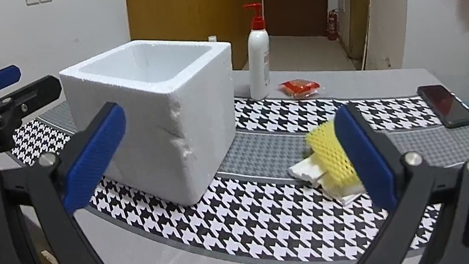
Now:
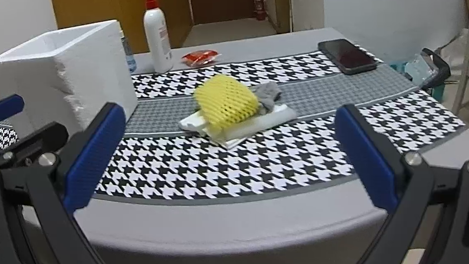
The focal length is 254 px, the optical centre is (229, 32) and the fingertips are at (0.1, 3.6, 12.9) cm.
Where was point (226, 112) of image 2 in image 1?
[351, 167]
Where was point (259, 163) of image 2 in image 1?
[374, 223]
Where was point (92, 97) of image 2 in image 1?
[198, 137]
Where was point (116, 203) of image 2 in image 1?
[218, 261]
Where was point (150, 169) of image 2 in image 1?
[257, 222]
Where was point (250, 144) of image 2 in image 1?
[365, 201]
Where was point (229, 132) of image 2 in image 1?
[349, 188]
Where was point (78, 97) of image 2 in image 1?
[188, 141]
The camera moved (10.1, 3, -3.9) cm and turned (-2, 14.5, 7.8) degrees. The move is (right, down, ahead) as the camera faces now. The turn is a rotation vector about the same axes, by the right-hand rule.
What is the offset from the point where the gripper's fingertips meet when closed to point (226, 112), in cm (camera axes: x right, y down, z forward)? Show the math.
Same point in image 1: (351, 167)
Lens distortion: too large to triangulate
Depth ~ 31.4 cm
Right of the camera ~ -0.3 cm
Down from the camera ~ 10.2 cm
Offset = (right, down, depth) - fingertips = (-0.3, 10.2, 31.4) - (0.1, 3.6, 12.9) = (-0.4, 6.6, 18.5) cm
Is that point where the fingertips would close? no
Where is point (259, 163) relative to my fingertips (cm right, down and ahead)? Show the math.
Same point in image 1: (374, 223)
Lens distortion: too large to triangulate
Depth ~ 27.0 cm
Right of the camera ~ 3.5 cm
Down from the camera ~ 15.5 cm
Offset = (right, down, depth) - fingertips = (3.5, 15.5, 27.0) - (0.1, 3.6, 12.9) = (3.4, 11.9, 14.1) cm
Is that point where the fingertips would close? no
